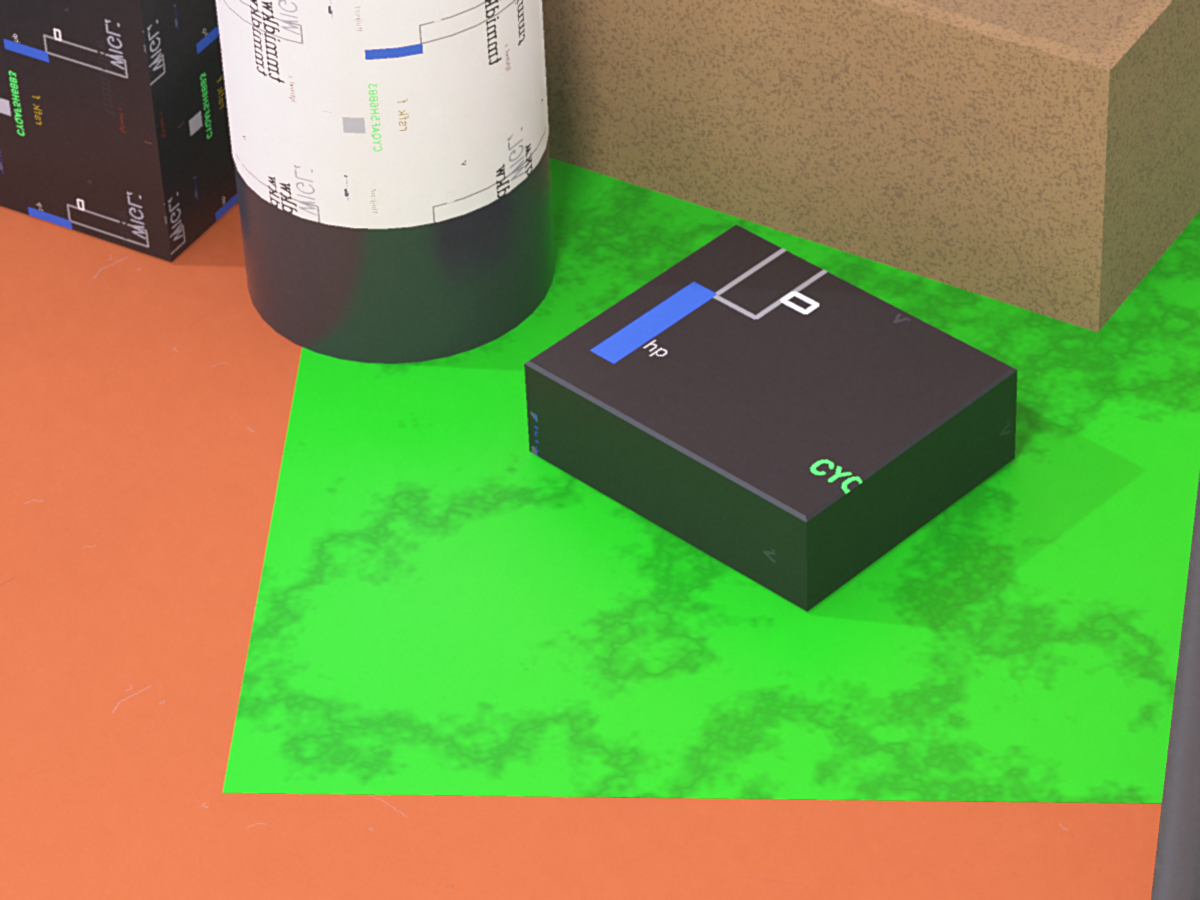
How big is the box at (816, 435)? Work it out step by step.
Actual size ~ 9.2 cm
Edge pixels: (602, 312), (944, 509)
Size in the image = sqrt((944 - 602)**2 + (509 - 312)**2) = 395 px
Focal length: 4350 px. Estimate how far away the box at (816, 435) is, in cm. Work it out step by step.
Distance from the camera = focal length * actual size / size in the image = 4350 * 9.2 / 395 = 101.3 cm
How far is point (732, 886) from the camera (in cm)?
90.0
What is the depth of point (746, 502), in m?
0.961
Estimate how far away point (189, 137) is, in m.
1.067
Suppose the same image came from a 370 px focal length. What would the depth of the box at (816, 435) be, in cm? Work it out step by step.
Distance from the camera = focal length * actual size / size in the image = 370 * 9.2 / 395 = 8.6 cm
